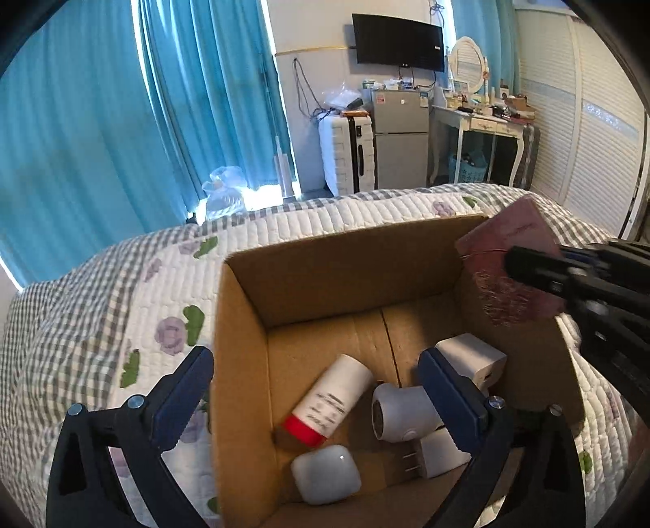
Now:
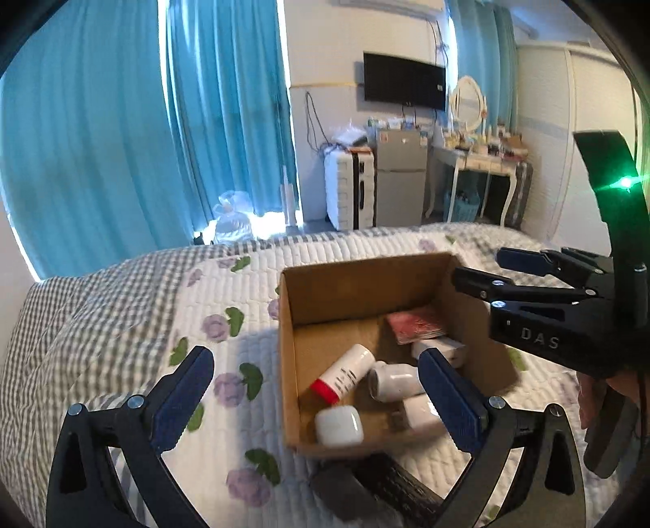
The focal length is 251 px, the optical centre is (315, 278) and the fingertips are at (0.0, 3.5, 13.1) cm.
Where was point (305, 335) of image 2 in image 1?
[281, 340]
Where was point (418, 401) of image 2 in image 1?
[439, 438]
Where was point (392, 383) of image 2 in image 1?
[403, 414]
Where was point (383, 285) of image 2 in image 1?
[387, 267]
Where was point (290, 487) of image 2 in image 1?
out of view
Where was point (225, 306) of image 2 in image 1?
[183, 305]
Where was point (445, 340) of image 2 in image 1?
[476, 348]
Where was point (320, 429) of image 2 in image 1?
[298, 478]
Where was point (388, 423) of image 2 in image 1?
[398, 468]
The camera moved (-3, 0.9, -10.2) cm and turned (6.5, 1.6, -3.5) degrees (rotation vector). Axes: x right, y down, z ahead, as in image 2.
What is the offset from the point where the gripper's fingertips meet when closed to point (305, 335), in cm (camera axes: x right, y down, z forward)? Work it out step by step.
In image 1: (281, 340)
Lens distortion: small
Without the rotation = (281, 340) rotated by (-6.5, -1.6, 3.5) degrees = (268, 369)
Parallax in x = 268 − 305 = -37 px
Pixels from centre = 268 − 315 = -47 px
Depth = (focal length × move right − pixels from centre × move ahead) ÷ parallax = (251 × (-3) − (-47) × (-10.2)) ÷ (-37) = (-753 − 479.4) ÷ (-37) = -1232.4 ÷ (-37) = 33.3 cm
Right of the camera ≈ -1.4 cm
Down from the camera ≈ 7.7 cm
Offset = (right, down, depth) − fingertips = (-1.4, 7.7, 33.3) − (0.0, 3.5, 13.1) = (-1.4, 4.2, 20.2) cm
Is that point where the fingertips would close? no
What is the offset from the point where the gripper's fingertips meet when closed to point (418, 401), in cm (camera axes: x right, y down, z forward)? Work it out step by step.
In image 1: (439, 438)
Lens distortion: too large to triangulate
Depth ≈ 23.8 cm
Right of the camera ≈ 11.5 cm
Down from the camera ≈ 13.7 cm
Offset = (right, down, depth) − fingertips = (11.5, 13.7, 23.8) − (0.0, 3.5, 13.1) = (11.5, 10.2, 10.7) cm
Is that point where the fingertips would close? no
